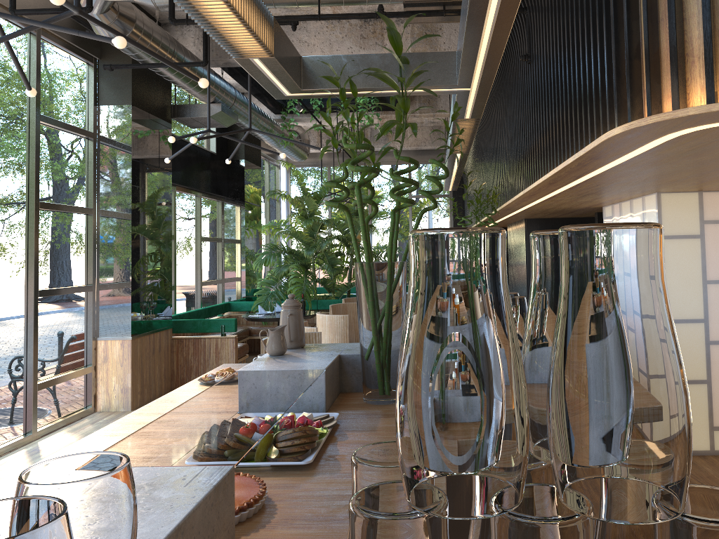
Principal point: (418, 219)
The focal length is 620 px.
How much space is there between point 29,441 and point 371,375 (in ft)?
15.8

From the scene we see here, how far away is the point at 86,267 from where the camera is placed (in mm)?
6597

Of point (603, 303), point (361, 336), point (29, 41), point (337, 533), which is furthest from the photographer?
point (29, 41)

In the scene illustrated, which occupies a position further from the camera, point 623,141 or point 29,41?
point 29,41

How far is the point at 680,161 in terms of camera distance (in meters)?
3.14

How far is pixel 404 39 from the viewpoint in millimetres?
7455

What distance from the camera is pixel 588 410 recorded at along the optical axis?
0.44 meters

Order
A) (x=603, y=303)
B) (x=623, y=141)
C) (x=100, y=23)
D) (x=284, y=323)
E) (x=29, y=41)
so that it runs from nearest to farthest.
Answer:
(x=603, y=303) → (x=623, y=141) → (x=284, y=323) → (x=100, y=23) → (x=29, y=41)

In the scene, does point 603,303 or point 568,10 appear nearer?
point 603,303

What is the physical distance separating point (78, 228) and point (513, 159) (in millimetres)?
4510

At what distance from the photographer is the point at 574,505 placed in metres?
0.45

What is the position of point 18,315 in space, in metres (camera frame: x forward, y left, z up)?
(5.51, 3.54, -0.85)

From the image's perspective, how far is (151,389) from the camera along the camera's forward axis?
7052 mm

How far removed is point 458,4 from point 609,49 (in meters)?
2.09

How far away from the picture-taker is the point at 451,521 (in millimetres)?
2458

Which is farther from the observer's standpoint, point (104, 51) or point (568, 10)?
point (104, 51)

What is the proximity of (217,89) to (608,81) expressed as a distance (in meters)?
6.00

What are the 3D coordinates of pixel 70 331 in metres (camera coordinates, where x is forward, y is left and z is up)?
(6.28, 3.51, -1.13)

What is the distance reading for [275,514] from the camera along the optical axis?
4.36ft

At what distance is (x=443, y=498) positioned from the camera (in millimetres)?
443

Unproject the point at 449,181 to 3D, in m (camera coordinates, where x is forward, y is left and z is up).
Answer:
(6.29, -0.31, 0.39)

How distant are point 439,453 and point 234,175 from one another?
426 inches

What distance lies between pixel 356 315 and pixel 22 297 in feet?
9.84
